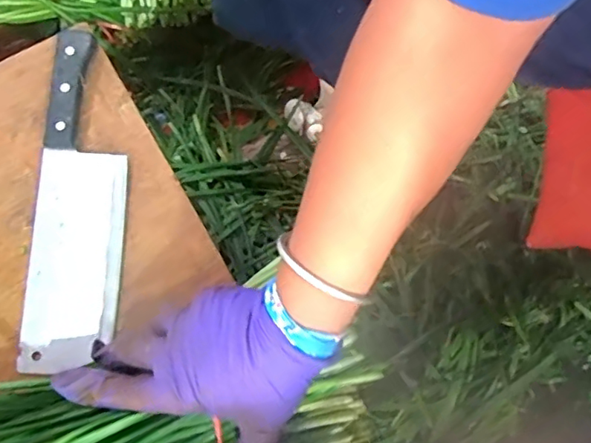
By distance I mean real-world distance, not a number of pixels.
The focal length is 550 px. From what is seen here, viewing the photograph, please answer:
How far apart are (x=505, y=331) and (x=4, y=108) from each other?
52.8cm

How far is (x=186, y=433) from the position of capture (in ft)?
1.154

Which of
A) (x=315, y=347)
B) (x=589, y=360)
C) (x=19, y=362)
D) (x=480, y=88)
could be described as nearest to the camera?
(x=480, y=88)

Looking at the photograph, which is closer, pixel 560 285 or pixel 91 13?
pixel 560 285

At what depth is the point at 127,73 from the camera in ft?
2.527

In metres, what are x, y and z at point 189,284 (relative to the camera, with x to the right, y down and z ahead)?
(-0.083, 0.049, 0.435)

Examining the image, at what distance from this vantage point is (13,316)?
434mm

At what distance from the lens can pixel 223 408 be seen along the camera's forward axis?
32.6cm

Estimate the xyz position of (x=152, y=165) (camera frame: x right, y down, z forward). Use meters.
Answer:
(-0.117, -0.046, 0.456)

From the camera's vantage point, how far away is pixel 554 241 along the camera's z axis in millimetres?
447

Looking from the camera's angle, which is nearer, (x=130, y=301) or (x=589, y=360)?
(x=130, y=301)

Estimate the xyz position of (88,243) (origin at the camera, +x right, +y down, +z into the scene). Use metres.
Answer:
(-0.164, 0.017, 0.439)

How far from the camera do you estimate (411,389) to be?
54.4 cm

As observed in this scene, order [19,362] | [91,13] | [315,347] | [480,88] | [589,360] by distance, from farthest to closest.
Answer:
[91,13]
[589,360]
[19,362]
[315,347]
[480,88]

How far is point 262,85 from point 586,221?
1.516 ft

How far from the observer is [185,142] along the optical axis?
0.706 meters

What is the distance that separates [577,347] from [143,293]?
44.8cm

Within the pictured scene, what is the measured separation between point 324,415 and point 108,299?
0.618 ft

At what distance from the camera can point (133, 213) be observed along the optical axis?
17.50 inches

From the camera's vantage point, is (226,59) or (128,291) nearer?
(128,291)

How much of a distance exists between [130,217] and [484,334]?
0.366 meters

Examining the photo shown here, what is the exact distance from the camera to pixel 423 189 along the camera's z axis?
0.946 feet

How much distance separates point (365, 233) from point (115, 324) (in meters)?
0.240
